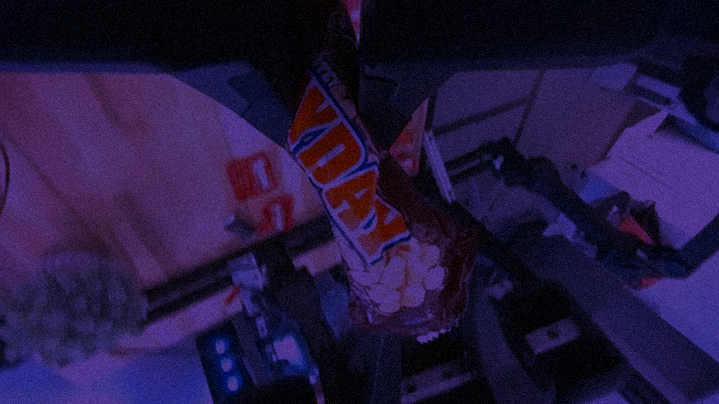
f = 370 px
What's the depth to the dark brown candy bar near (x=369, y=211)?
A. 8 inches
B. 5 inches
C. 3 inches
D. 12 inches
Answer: C. 3 inches
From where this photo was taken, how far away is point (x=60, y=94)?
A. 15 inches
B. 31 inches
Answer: A. 15 inches
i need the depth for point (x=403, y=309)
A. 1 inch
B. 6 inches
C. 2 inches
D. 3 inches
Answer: D. 3 inches
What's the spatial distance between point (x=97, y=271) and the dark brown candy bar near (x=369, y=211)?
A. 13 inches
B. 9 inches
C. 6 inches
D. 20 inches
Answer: D. 20 inches
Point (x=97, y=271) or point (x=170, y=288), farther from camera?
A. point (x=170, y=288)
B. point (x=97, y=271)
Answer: A. point (x=170, y=288)
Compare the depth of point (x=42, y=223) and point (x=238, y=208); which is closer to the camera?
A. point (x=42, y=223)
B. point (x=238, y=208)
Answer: A. point (x=42, y=223)
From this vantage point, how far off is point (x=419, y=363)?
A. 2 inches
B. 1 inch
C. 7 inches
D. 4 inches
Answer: C. 7 inches
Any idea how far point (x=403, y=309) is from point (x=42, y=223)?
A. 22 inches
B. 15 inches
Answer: A. 22 inches
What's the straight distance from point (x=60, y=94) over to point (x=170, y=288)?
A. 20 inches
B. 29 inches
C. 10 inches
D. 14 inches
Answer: D. 14 inches
